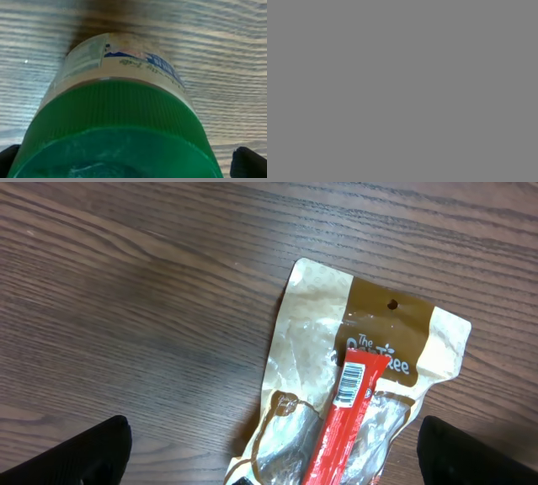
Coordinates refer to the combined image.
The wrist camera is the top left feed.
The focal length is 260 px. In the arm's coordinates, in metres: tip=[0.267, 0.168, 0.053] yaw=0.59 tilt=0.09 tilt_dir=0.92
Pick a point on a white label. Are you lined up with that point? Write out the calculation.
White label: at (118, 59)
Where the gripper would land: (124, 84)
Offset right in the image ≈ -0.003 m
Offset up in the image ≈ 0.035 m
Image right, in the arm's axes = (cos(yaw), sin(yaw)) = (cos(0.59), sin(0.59)) = (0.831, 0.556)
Image up, in the arm's axes = (-sin(yaw), cos(yaw)) = (-0.556, 0.831)
Move = offset right × image right + offset up × image up = -0.003 × (0.831, 0.556) + 0.035 × (-0.556, 0.831) = (-0.022, 0.027) m
Target = tip + move = (0.267, 0.168) + (-0.022, 0.027) = (0.245, 0.195) m
Distance to move = √((-0.022)² + 0.027²) = 0.035 m
Lined up (within 0.02 m)? 0.035 ≥ 0.02, so no
